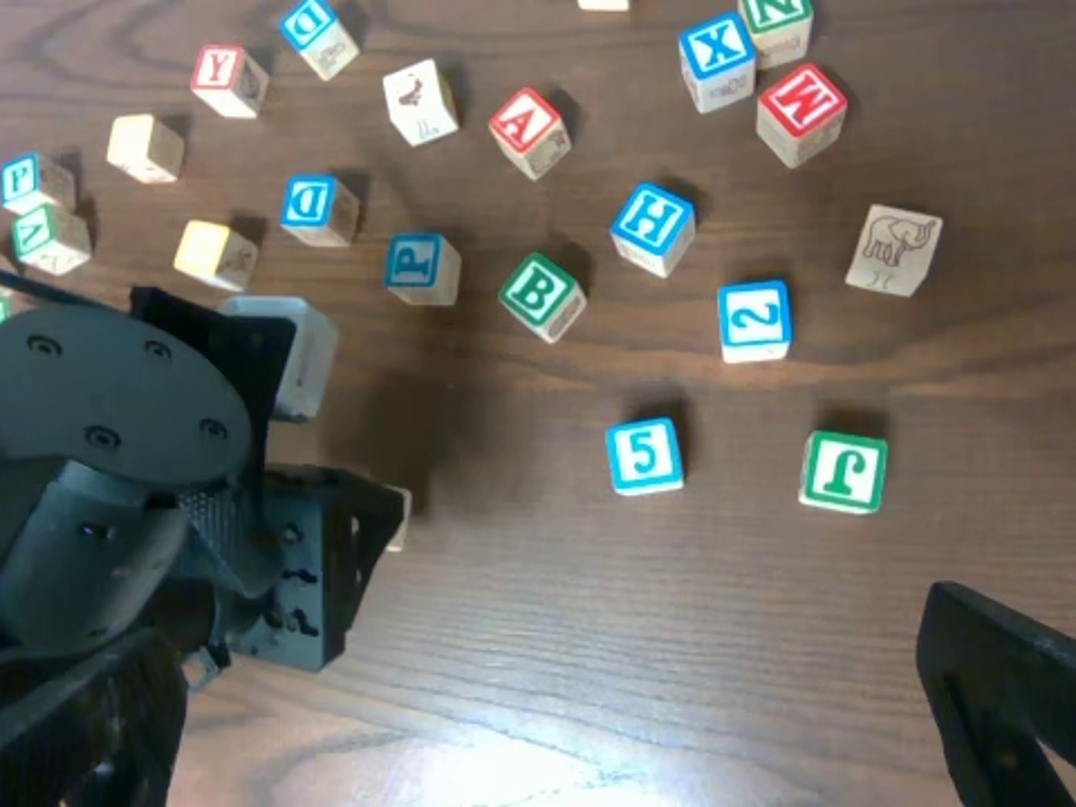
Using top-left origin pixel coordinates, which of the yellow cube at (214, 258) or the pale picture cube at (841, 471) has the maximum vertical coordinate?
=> The pale picture cube
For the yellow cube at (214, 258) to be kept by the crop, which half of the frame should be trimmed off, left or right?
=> Right
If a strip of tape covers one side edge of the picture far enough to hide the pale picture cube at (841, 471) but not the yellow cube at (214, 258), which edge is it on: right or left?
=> Right
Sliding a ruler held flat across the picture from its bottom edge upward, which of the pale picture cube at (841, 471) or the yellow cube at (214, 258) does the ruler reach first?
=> The pale picture cube
